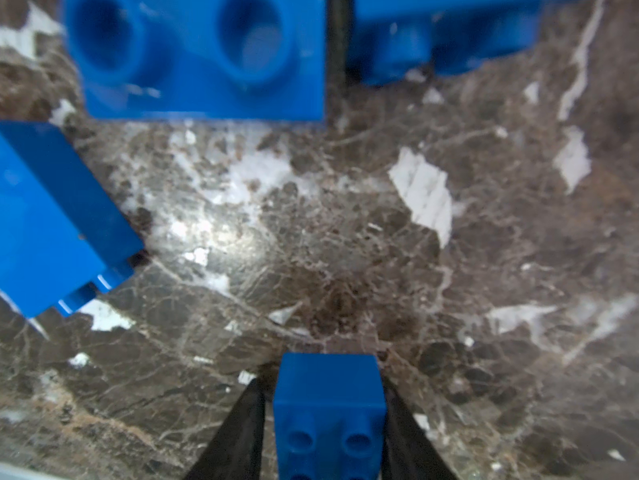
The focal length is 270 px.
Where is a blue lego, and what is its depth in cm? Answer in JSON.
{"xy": [329, 395], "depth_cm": 7.7}
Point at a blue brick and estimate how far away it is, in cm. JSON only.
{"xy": [23, 208], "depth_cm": 6.5}
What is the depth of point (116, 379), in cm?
10.1
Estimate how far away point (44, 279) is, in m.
0.071
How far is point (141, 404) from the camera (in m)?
0.104
